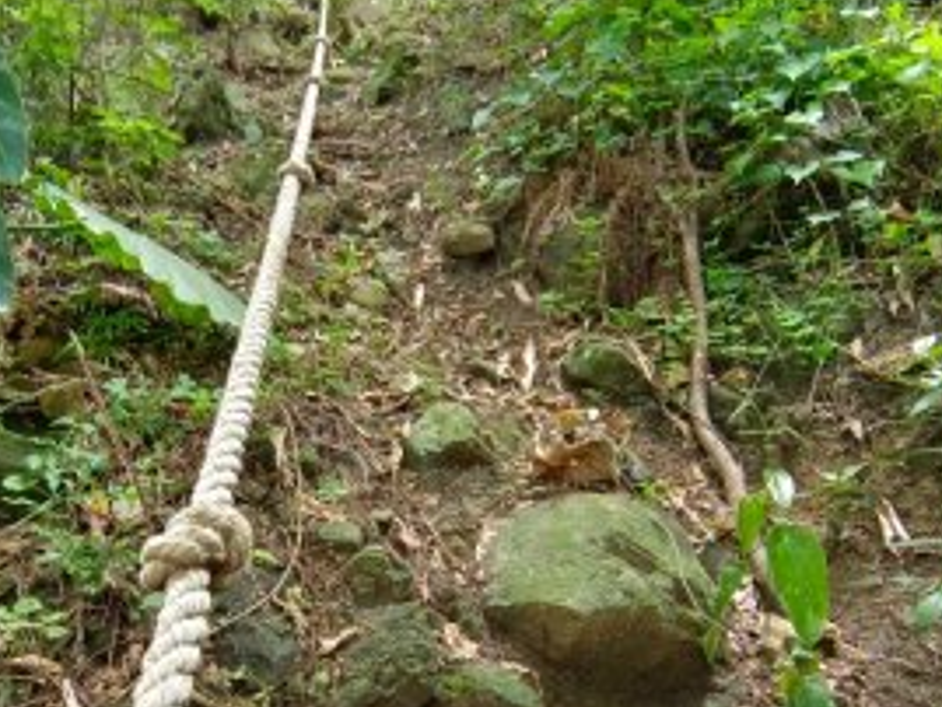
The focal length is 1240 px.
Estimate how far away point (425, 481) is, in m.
1.936
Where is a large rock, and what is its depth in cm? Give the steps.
Position in the image: (600, 593)
Edge pixels: (495, 537), (705, 656)
Span in pixels = √((705 − 495)² + (656 − 537)²) = 241 px
Real span ≈ 31.7 cm
Depth = focal length × real span / span in pixels = 1240 × 31.7 / 241 = 163.1 cm
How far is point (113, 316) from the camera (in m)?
1.985
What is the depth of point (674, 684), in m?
1.617
